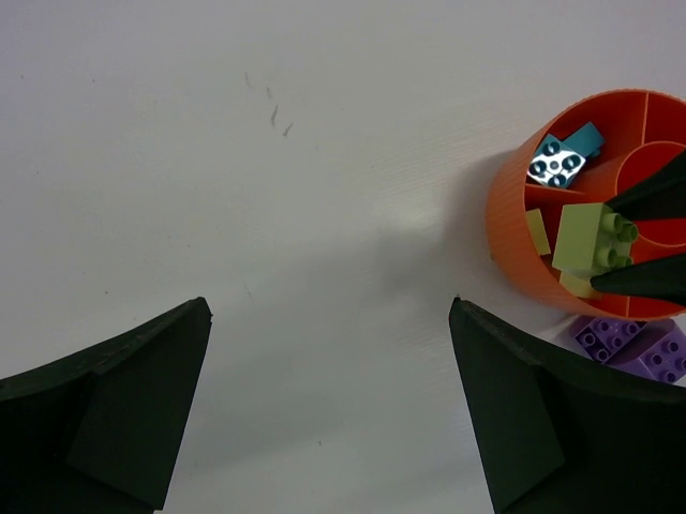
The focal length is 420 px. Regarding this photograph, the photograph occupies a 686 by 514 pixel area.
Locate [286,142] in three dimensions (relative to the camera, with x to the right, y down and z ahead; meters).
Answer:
(-0.051, -0.097, 0.355)

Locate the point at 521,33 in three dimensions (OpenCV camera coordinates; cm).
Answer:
(15.4, -19.8, 36.8)

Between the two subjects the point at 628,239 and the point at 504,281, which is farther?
the point at 504,281

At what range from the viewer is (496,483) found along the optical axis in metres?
0.11

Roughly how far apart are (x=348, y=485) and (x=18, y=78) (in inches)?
17.26

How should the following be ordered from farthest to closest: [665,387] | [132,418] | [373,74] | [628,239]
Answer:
[373,74] → [628,239] → [132,418] → [665,387]

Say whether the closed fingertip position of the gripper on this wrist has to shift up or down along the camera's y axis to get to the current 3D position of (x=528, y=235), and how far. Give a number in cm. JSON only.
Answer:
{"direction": "up", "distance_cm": 3.2}

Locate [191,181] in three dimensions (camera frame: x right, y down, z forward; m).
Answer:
(-0.130, -0.064, 0.351)

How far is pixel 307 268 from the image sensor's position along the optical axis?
13.66 inches

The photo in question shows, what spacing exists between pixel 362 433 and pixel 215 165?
0.826 ft

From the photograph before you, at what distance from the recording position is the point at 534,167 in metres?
0.28

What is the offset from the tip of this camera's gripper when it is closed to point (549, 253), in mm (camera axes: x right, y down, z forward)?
(144, -21, 135)

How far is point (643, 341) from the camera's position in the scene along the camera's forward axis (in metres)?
0.32

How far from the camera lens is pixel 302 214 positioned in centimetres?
35.1

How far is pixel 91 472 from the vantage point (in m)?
0.08

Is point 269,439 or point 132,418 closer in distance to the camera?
point 132,418

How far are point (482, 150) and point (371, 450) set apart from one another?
10.48 inches

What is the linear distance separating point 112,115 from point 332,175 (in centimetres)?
19.5

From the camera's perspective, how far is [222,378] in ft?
1.11

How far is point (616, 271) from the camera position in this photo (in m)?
0.19

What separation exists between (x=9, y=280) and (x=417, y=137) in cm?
35.9

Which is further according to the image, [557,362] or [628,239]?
[628,239]

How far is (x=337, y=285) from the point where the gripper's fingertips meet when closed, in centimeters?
19.7

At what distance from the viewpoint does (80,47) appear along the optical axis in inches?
14.13

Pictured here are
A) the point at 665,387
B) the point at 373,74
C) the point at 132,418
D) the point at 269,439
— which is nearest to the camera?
the point at 665,387

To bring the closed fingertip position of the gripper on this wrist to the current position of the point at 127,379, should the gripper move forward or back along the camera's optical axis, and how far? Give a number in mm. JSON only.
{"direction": "back", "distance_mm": 55}

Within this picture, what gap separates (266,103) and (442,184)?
6.51 inches
